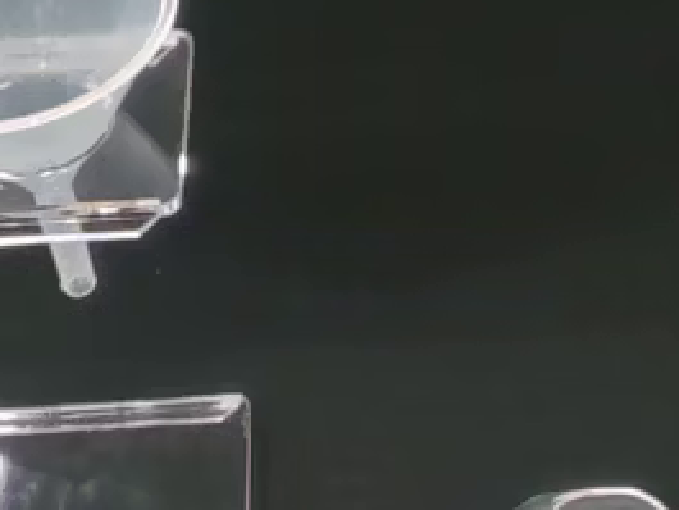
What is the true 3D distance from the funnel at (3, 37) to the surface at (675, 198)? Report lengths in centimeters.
32.6 cm
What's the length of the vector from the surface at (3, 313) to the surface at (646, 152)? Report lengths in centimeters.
Approximately 28.0 cm.
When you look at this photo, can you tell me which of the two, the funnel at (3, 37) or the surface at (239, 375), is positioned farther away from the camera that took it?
Probably the surface at (239, 375).
